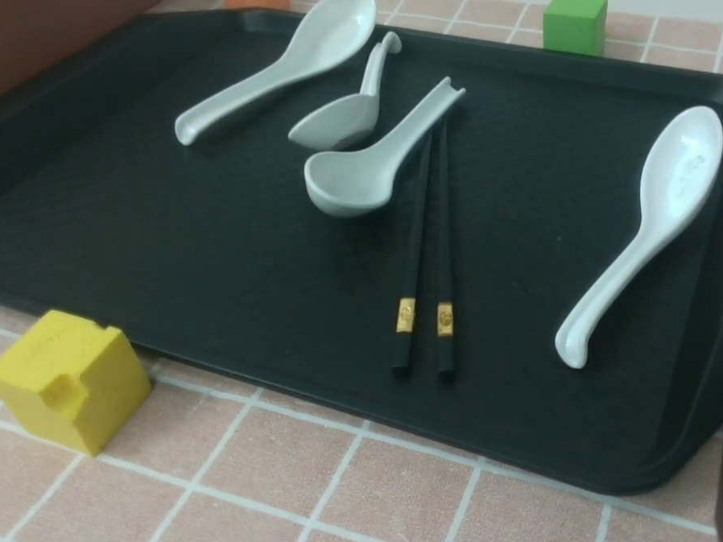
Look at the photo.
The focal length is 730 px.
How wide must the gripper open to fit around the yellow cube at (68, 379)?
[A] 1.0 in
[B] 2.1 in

B

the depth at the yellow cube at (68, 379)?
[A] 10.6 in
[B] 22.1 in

A

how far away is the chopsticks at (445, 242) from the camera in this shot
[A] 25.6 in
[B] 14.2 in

B

